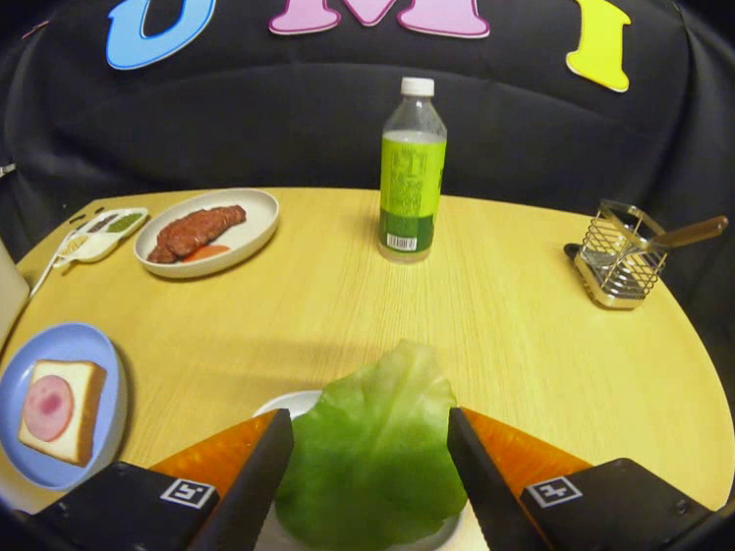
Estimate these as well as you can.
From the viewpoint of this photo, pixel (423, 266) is 0.348 m away.
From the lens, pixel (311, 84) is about 0.446 m away.
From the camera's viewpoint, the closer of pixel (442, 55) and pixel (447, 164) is pixel (442, 55).
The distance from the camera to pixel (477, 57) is 0.390 m.
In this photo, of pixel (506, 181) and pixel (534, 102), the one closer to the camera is pixel (534, 102).
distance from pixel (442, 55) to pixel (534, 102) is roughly 0.184 m
